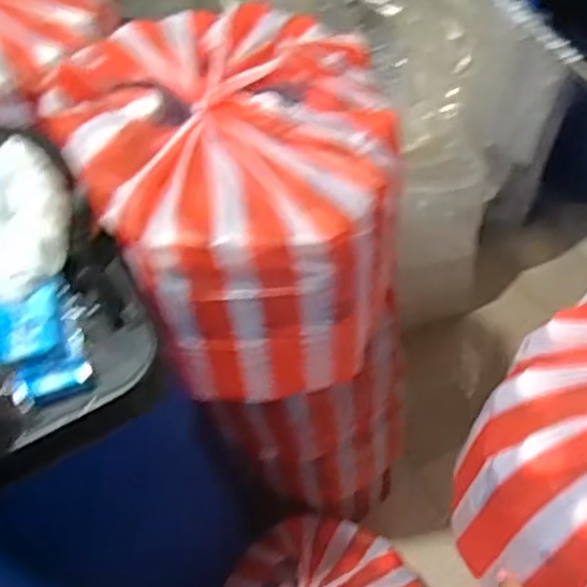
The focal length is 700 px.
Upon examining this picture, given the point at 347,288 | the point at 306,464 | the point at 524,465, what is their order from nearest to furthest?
the point at 524,465
the point at 347,288
the point at 306,464

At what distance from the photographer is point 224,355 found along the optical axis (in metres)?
0.679

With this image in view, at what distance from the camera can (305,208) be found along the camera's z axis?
59.7 cm

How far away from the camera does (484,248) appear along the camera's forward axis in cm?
146.5

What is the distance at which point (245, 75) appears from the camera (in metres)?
0.684

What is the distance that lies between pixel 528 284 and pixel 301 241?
1.038 m

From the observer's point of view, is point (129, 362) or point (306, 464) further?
point (306, 464)

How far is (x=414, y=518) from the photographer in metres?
1.428

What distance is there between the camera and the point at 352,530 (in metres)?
1.031

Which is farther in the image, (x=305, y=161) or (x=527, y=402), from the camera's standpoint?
(x=305, y=161)

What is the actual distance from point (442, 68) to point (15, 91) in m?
0.695

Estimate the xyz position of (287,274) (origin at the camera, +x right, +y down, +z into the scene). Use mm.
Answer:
(-3, -14, 599)

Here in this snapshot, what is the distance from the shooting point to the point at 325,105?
631 mm

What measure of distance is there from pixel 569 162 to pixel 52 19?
1.115 meters

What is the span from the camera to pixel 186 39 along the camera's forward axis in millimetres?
729

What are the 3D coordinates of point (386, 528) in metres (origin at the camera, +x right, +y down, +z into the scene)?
(0.197, 0.496, 1.410)

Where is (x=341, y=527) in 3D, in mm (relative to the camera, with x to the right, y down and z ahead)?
(75, 361, 1035)

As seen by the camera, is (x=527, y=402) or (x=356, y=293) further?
(x=356, y=293)

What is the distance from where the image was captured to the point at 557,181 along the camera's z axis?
1536 millimetres

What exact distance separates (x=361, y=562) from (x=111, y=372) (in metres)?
0.592

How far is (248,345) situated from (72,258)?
16.8cm

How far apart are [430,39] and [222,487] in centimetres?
79.9

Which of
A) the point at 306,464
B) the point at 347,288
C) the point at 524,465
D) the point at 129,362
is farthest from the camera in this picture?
the point at 306,464
